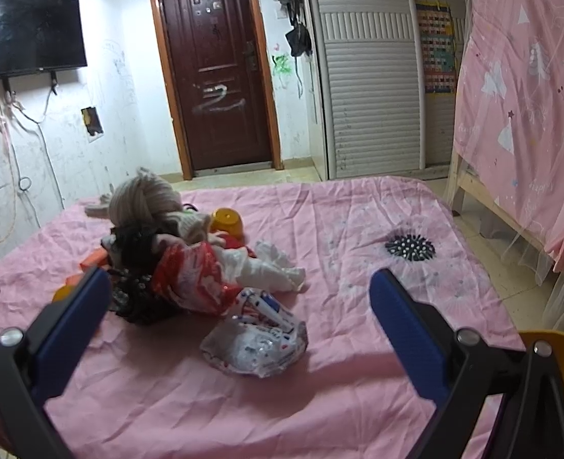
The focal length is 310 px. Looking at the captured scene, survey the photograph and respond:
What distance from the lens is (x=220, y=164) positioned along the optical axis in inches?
109.32

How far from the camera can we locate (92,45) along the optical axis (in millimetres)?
1562

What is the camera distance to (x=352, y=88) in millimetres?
1881

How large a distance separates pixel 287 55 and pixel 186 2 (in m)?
1.016

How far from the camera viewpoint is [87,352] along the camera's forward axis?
19.7 centimetres

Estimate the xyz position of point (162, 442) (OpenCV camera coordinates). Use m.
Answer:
(-0.060, 0.123, 0.136)

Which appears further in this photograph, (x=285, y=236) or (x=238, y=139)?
(x=238, y=139)

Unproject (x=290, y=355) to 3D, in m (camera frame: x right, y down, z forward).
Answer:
(0.007, 0.075, 0.176)

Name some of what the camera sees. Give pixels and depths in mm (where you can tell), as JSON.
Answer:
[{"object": "pink bed", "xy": [235, 416], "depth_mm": 160}, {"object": "knitted hat", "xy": [146, 200], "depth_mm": 268}, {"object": "red bag", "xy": [197, 278], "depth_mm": 195}, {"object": "hairbrush", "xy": [411, 248], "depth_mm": 293}, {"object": "crumpled clear wrapper", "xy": [258, 344]}]

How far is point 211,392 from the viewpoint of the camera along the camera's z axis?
0.173 meters

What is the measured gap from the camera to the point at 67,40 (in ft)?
3.886

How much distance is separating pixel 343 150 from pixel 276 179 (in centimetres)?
65.3

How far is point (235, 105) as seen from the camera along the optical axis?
2.541 meters

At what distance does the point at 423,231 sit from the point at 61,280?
396 mm

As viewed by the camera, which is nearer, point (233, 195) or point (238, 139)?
point (233, 195)

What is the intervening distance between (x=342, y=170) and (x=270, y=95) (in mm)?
895

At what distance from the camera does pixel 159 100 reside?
93.89 inches

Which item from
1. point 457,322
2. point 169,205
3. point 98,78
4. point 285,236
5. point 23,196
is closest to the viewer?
point 457,322
